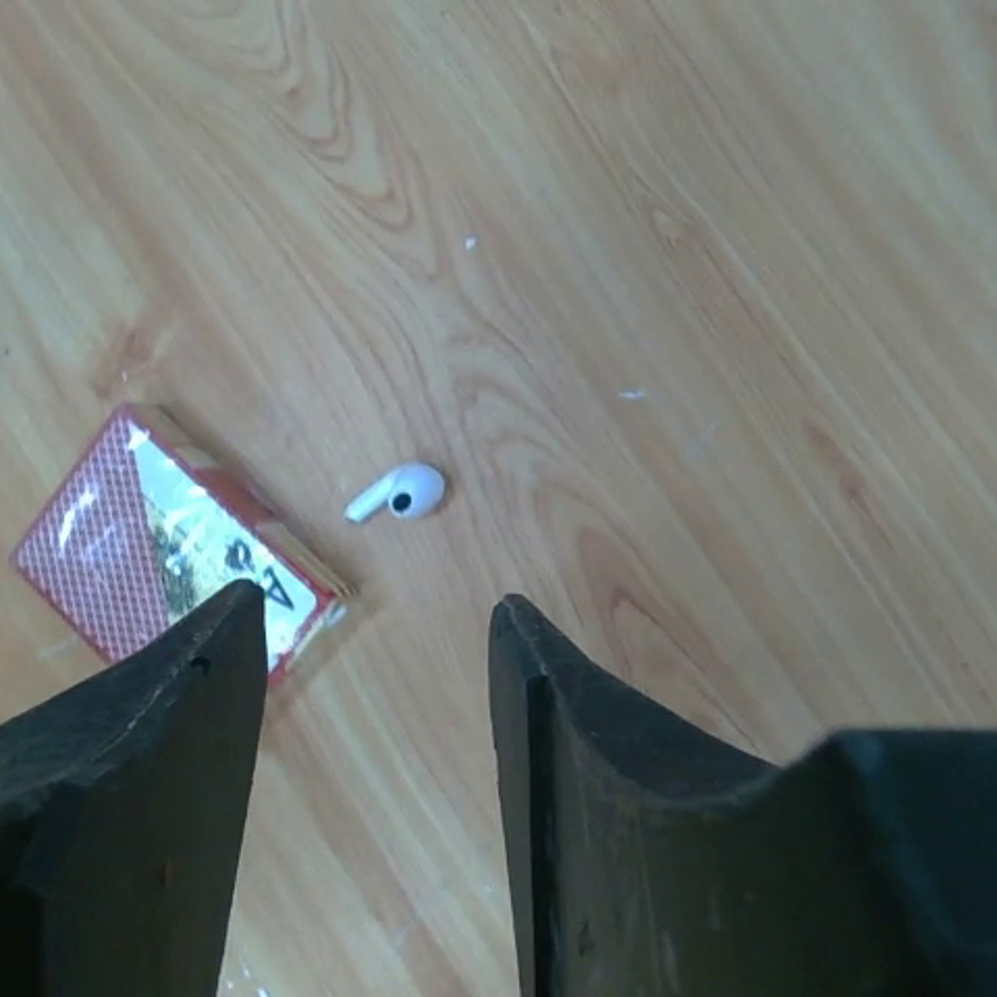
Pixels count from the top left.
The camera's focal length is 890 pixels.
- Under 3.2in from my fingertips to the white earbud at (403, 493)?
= no
